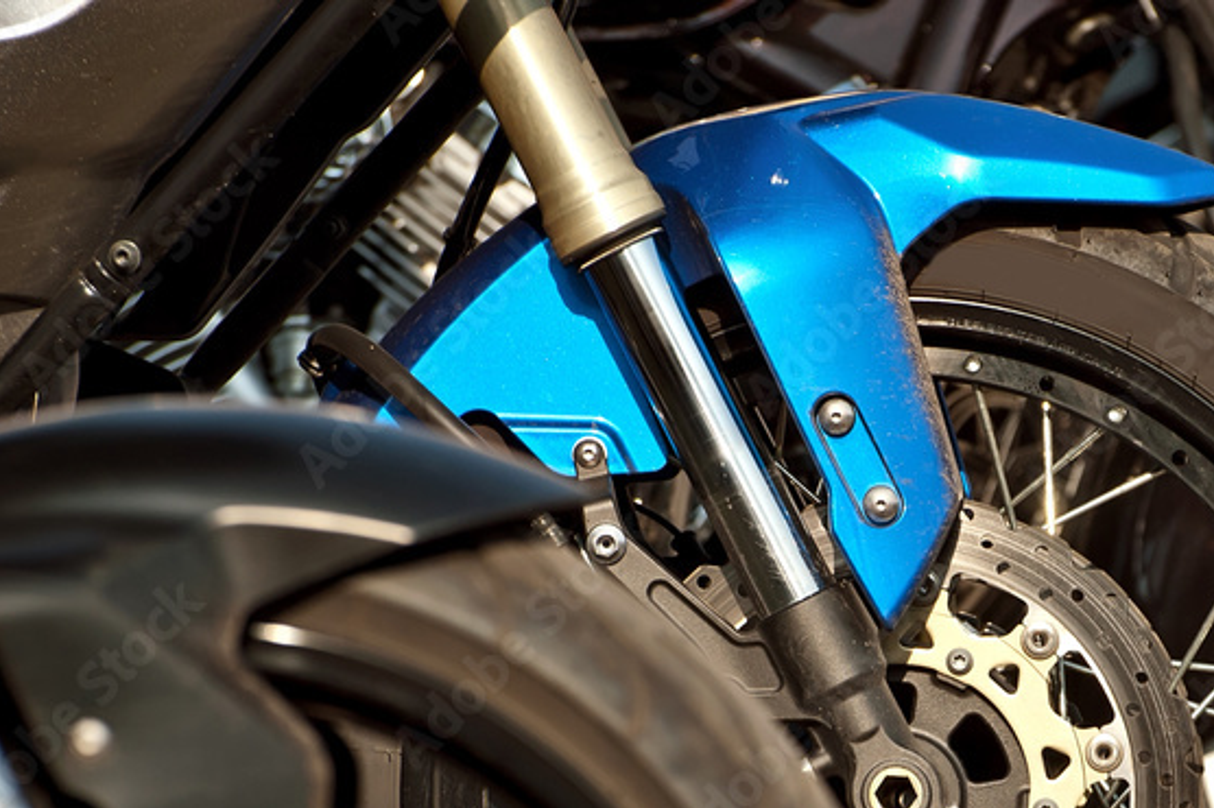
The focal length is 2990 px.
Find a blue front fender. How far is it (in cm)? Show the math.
Location: (793, 289)
Endpoints: (426, 387), (1212, 171)
Span in the image = sqrt((1212 - 426)^2 + (387 - 171)^2) = 815 px
True span ≈ 42.8 cm
Depth = focal length * true span / span in the image = 2990 * 42.8 / 815 = 157.0 cm
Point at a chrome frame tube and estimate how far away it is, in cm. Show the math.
Location: (708, 426)
Endpoints: (621, 252), (795, 601)
Span in the image = sqrt((795 - 621)^2 + (601 - 252)^2) = 390 px
True span ≈ 19.5 cm
Depth = focal length * true span / span in the image = 2990 * 19.5 / 390 = 149.5 cm
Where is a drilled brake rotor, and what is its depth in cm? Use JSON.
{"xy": [1040, 798], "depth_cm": 157.0}
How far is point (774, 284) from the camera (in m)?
1.546
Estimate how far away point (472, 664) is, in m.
1.167
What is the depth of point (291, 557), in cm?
116.4
